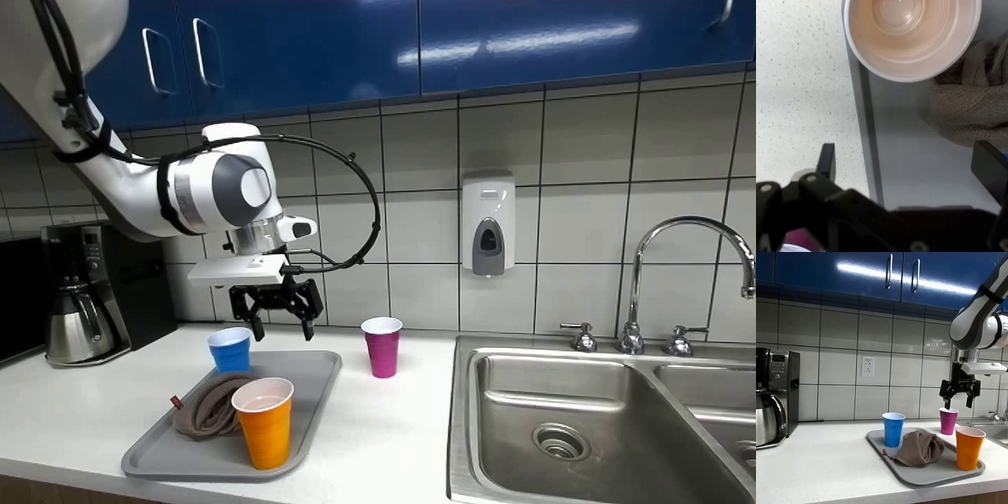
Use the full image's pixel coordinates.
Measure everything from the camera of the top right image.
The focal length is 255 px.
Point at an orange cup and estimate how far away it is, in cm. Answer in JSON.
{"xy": [909, 46], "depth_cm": 25.5}
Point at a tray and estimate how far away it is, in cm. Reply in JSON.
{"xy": [906, 168], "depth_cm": 38.9}
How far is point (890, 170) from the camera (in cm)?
39.2
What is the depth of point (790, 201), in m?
0.110
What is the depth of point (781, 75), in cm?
32.8
